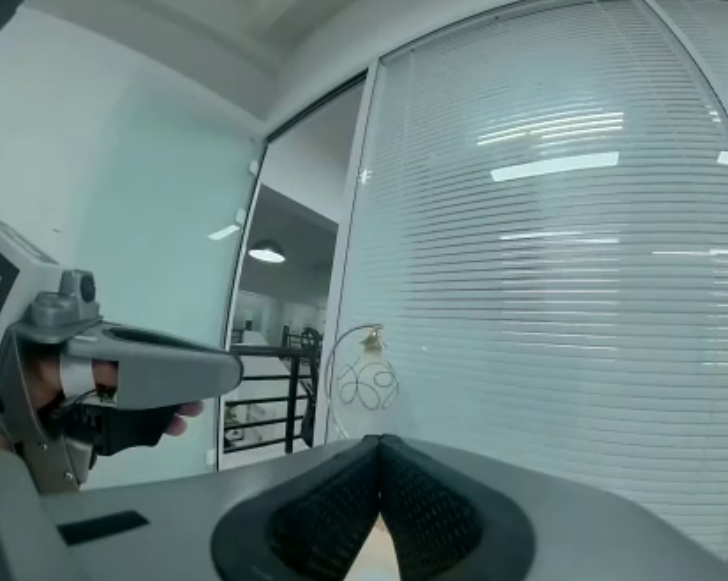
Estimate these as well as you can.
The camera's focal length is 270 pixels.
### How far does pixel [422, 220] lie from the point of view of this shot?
Around 71.8 centimeters.

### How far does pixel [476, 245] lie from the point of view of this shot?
Around 60.3 centimeters.

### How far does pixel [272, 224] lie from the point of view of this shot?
Around 209.1 centimeters.

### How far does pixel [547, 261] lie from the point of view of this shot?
Around 49.1 centimeters.

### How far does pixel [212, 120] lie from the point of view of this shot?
Around 136.2 centimeters.

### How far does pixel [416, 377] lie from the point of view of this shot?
Around 62.4 centimeters.

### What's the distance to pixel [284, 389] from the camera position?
It's 207.2 centimeters away.

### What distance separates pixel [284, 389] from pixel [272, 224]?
About 135.7 centimeters, straight-line.

